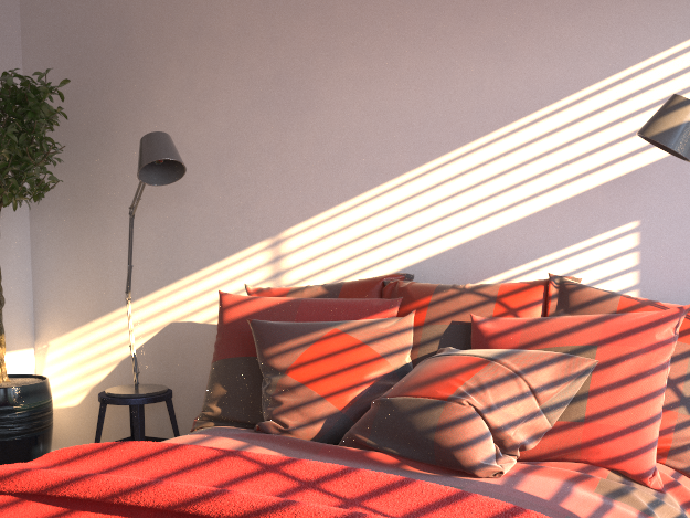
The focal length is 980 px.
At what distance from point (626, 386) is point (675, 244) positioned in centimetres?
83

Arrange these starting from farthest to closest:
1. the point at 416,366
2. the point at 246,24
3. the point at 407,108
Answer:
1. the point at 246,24
2. the point at 407,108
3. the point at 416,366

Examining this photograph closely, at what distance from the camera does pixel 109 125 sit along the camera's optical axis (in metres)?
4.79

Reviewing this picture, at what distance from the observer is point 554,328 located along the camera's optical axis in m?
3.21

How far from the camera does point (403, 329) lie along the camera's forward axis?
11.6 ft

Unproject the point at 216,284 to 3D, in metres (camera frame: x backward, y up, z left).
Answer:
(-4.53, -0.12, 0.59)

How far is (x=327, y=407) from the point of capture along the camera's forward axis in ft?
10.6

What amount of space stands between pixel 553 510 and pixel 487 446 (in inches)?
13.8

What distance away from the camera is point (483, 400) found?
9.38 feet

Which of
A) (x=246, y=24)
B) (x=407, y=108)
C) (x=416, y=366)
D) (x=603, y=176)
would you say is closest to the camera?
(x=416, y=366)

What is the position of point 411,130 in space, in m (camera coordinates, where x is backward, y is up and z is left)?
(-4.04, 0.52, -0.27)

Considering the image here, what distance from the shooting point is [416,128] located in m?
4.02

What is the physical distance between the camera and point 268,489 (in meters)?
2.35

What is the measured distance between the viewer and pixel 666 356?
9.93 ft

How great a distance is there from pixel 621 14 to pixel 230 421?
2060mm

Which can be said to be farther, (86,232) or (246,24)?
(86,232)

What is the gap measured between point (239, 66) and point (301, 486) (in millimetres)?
2532

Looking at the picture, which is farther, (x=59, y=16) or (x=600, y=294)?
(x=59, y=16)

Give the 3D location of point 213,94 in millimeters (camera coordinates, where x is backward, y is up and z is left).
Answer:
(-4493, 748, 599)

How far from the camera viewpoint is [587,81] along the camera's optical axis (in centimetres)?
369

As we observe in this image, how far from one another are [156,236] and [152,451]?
217cm

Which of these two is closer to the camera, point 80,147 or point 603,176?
point 603,176

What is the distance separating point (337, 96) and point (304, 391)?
4.77 feet
